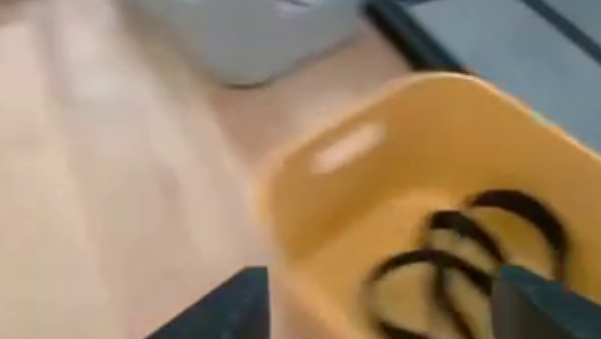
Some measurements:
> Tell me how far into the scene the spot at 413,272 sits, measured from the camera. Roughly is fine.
Approximately 33 cm.
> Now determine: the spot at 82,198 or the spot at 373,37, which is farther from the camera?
The spot at 373,37.
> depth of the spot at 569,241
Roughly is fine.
Approximately 32 cm.
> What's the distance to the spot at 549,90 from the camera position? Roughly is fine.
Approximately 170 cm.
